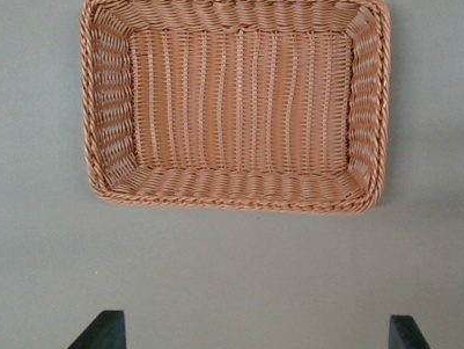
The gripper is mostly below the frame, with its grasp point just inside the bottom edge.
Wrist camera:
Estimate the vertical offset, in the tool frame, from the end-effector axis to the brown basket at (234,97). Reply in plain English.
For the arm to point straight at the brown basket at (234,97), its up/down shift in gripper coordinates is 11.6 cm up.
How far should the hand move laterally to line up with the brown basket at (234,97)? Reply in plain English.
5.4 cm to the left to line up with the brown basket.
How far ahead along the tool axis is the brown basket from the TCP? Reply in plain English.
40.3 cm along the approach axis.
